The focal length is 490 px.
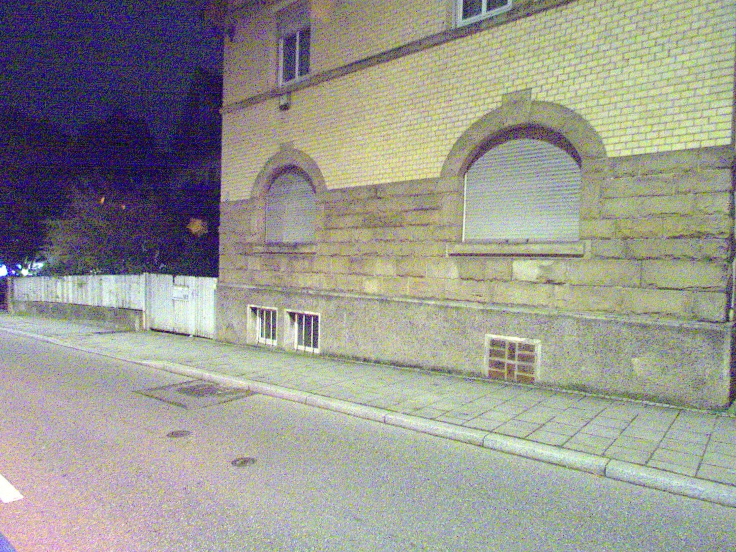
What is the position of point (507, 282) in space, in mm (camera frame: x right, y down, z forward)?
(1831, 76, 6468)

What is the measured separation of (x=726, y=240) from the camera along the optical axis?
497cm

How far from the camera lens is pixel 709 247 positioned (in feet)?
16.9

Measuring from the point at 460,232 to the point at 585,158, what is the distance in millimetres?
1859

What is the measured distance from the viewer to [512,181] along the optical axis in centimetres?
670

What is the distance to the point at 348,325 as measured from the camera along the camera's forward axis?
8279mm

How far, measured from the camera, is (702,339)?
506 cm

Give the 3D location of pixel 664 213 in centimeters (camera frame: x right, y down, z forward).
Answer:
(322, -66, 537)

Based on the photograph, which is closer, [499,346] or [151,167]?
[499,346]

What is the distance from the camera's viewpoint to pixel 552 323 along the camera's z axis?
19.9 ft

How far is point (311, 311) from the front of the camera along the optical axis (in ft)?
29.2

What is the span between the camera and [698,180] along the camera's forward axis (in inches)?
203

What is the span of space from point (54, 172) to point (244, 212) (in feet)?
81.2

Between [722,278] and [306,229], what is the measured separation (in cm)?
647

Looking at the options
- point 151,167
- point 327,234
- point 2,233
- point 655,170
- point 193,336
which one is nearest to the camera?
point 655,170

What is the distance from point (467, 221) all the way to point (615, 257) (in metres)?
2.11

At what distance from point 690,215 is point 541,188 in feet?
5.80

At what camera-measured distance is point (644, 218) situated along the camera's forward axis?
545 cm

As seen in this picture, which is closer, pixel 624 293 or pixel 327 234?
pixel 624 293

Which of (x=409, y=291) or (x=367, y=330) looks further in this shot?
(x=367, y=330)

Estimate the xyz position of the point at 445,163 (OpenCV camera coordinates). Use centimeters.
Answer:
(112, -159, 714)

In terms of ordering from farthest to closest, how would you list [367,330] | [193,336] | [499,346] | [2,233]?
[2,233], [193,336], [367,330], [499,346]

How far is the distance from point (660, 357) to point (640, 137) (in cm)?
239
